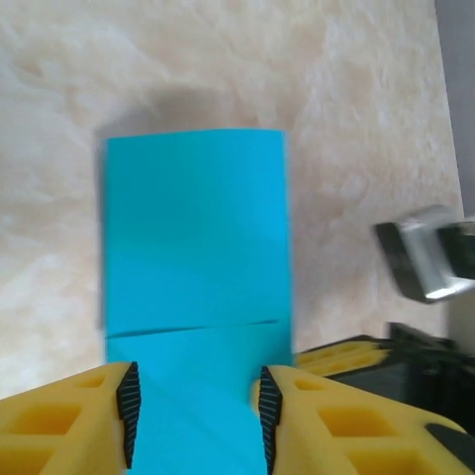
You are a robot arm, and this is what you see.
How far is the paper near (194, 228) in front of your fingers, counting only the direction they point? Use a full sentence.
Counting only the direction the gripper points, the paper near (194, 228) is ahead of the jaw tips by 104 mm.
